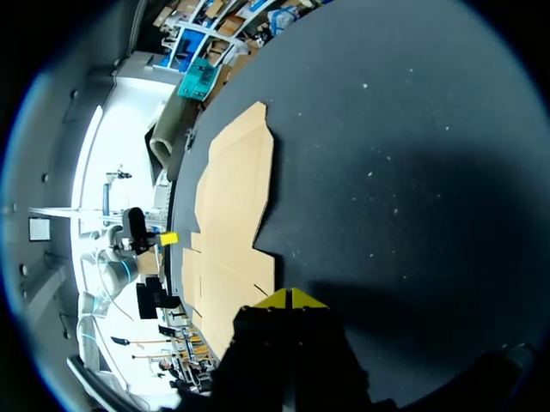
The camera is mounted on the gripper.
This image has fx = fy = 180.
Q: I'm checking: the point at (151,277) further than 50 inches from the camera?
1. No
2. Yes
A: 2
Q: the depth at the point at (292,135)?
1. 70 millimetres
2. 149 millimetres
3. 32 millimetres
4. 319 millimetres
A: 2
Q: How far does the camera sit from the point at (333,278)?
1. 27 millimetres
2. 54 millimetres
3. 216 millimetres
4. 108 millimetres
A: 4
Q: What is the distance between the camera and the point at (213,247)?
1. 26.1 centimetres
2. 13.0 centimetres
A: 1
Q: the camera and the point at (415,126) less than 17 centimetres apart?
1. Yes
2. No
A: 1
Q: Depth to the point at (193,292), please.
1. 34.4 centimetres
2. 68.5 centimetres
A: 1
